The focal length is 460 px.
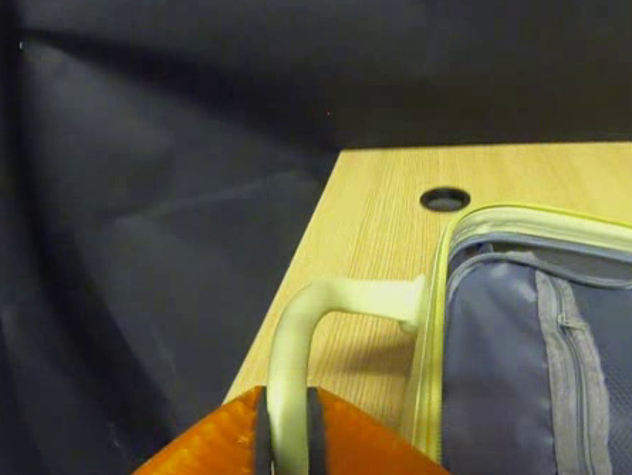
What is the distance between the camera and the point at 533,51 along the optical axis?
0.45 meters

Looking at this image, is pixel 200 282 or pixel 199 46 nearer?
pixel 199 46

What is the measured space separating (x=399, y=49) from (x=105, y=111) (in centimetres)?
40.0

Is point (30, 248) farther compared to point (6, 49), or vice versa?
point (30, 248)

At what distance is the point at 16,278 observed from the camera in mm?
555

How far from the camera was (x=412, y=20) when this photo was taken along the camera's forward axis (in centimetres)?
45.7

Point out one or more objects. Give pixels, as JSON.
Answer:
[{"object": "pale handle", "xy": [304, 344]}]

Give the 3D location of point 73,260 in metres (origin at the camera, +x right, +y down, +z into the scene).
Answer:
(-0.380, 0.049, 0.643)

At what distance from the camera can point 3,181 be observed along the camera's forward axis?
1.703 ft

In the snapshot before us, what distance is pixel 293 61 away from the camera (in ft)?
1.72

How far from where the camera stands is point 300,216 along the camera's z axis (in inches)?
26.25

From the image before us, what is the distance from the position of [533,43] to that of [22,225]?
2.410 ft

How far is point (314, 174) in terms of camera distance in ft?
2.12

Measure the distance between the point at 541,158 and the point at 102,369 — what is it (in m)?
0.80

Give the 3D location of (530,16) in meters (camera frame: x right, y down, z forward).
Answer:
(0.250, -0.276, 0.418)

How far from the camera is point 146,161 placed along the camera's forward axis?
23.58 inches

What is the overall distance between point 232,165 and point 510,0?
443 millimetres
